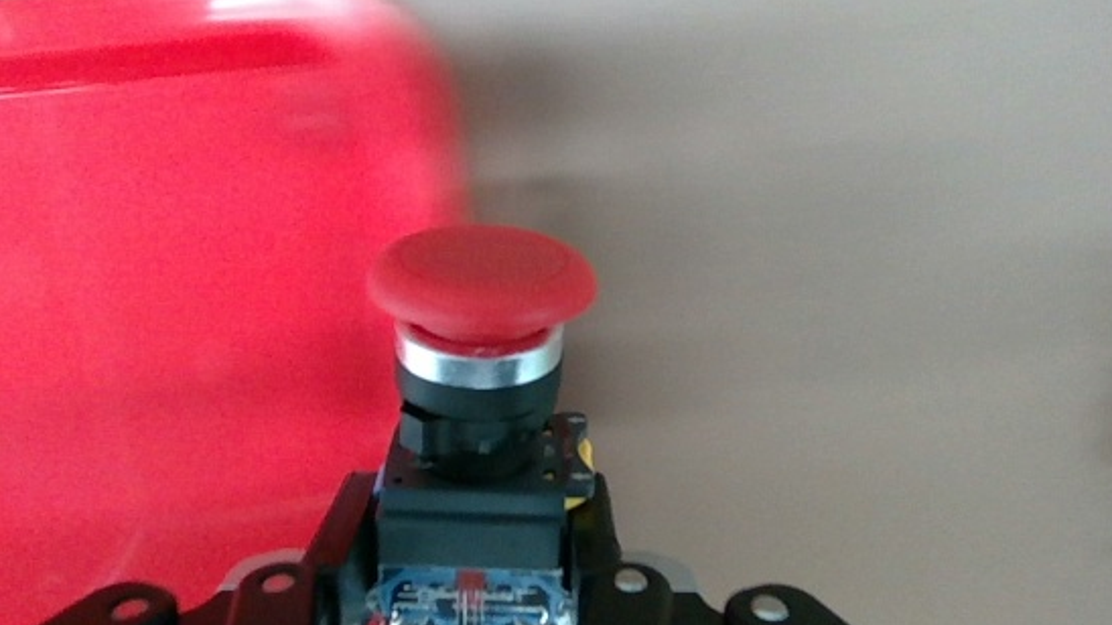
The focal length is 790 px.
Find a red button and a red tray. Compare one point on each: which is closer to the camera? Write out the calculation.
Red button: pixel (471, 283), depth ≈ 12.5 cm
Red tray: pixel (139, 189), depth ≈ 22.4 cm
Comparison: 12.5 < 22.4
Answer: red button
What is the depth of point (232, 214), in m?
0.23
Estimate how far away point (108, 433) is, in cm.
24.3
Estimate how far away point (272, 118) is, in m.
0.22
